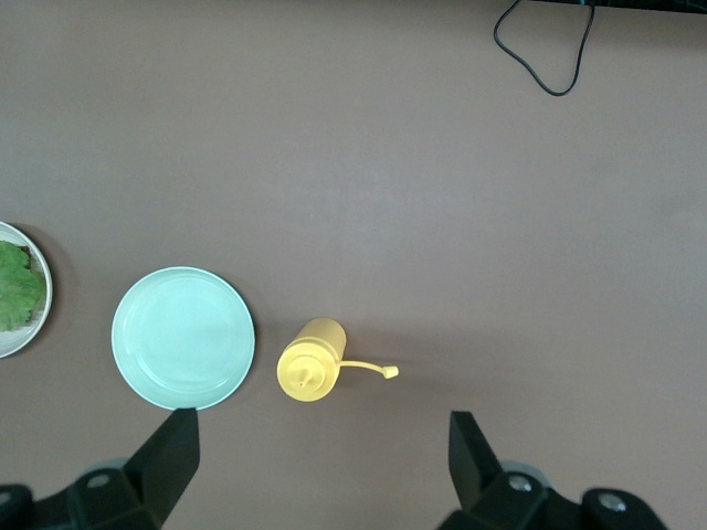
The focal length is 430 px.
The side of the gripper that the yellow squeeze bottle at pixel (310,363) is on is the left.
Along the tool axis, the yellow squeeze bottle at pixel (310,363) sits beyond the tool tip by 25.6 cm.
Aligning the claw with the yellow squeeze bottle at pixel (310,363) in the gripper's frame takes 3.2 cm to the left and 6.7 cm down.
